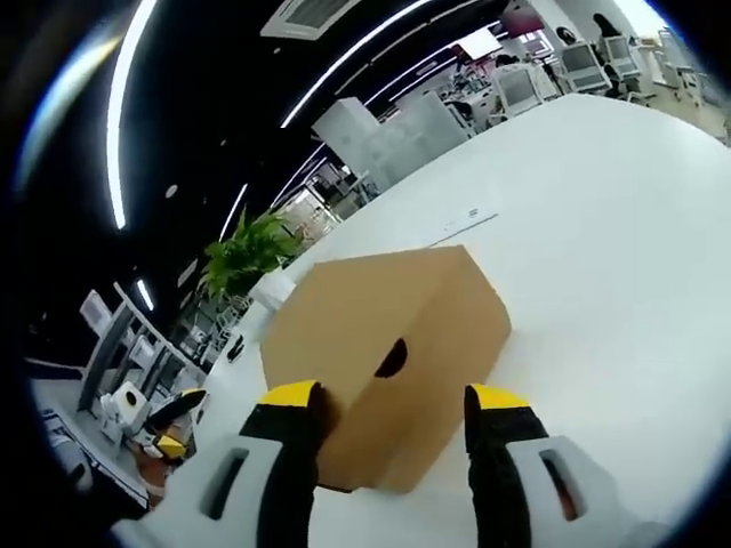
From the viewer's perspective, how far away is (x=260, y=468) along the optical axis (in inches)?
1.65
